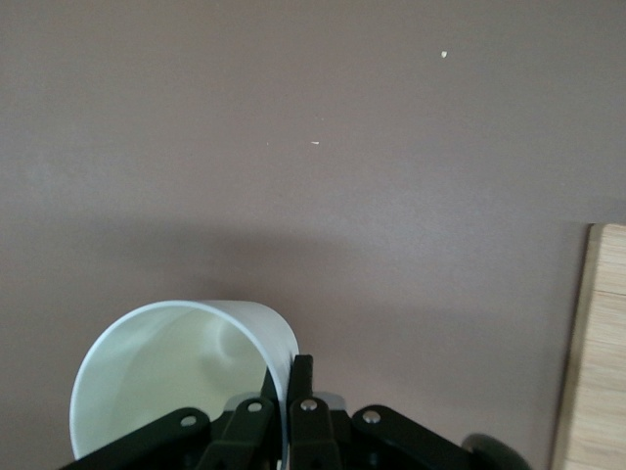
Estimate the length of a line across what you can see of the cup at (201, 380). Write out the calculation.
Real size ~ 8.0 cm
Edge pixels: (76, 378), (287, 382)
Size in pixels = sqrt((287 - 76)**2 + (382 - 378)**2) = 211 px
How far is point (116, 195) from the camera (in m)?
0.316
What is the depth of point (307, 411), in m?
0.114
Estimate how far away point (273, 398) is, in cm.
12.8
